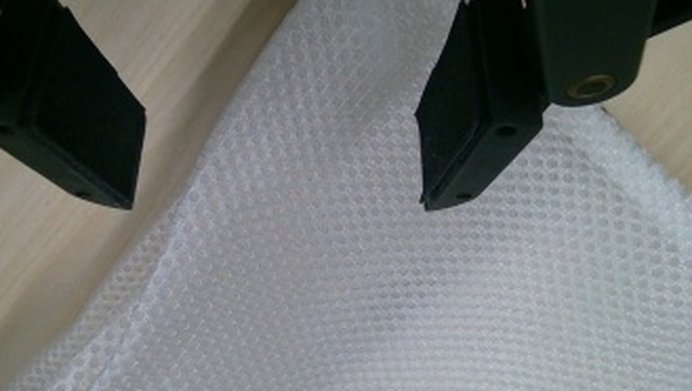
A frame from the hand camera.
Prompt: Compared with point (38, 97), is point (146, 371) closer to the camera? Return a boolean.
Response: false

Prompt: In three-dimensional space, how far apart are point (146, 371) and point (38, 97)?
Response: 4.5 inches

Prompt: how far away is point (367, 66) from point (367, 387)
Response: 4.6 inches

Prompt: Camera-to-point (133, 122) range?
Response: 3.7 inches

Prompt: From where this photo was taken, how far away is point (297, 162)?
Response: 5.5 inches

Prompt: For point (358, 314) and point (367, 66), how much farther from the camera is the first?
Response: 1.3 inches

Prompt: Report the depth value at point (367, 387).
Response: 6.9 inches

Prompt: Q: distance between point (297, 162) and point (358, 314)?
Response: 2.5 inches

